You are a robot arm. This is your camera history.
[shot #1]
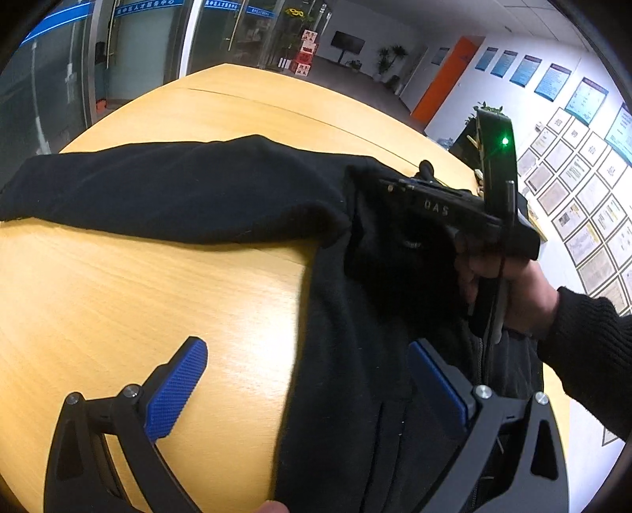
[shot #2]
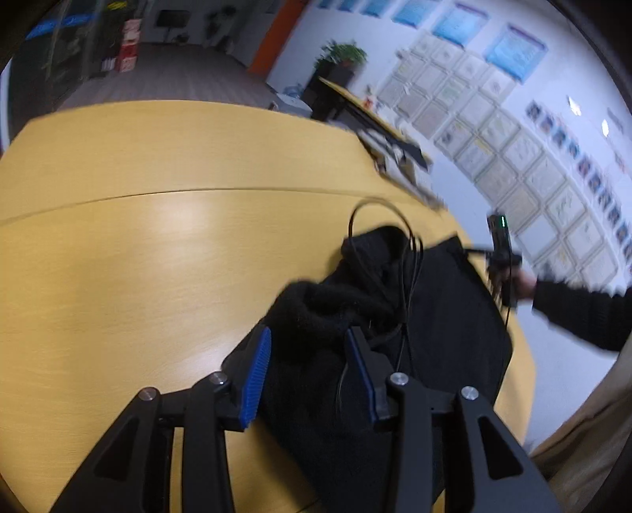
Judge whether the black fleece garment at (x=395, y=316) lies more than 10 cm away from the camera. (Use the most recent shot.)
Yep
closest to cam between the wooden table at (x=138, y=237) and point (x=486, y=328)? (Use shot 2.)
The wooden table at (x=138, y=237) is closer to the camera.
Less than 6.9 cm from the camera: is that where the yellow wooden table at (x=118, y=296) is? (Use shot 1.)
Nope
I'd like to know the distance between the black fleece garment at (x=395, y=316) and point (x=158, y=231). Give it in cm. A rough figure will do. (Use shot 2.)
approx 29 cm
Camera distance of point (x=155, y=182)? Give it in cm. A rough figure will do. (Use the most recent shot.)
Roughly 28 cm.
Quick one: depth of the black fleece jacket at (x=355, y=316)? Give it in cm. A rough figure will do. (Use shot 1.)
The camera is 22 cm from the black fleece jacket at (x=355, y=316).
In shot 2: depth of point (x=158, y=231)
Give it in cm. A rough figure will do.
About 25 cm.
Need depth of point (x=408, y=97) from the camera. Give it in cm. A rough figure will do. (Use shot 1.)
466 cm or so.
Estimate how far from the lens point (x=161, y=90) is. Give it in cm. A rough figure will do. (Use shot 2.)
About 203 cm.
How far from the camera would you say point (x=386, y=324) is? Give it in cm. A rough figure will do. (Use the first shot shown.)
Approximately 22 cm.
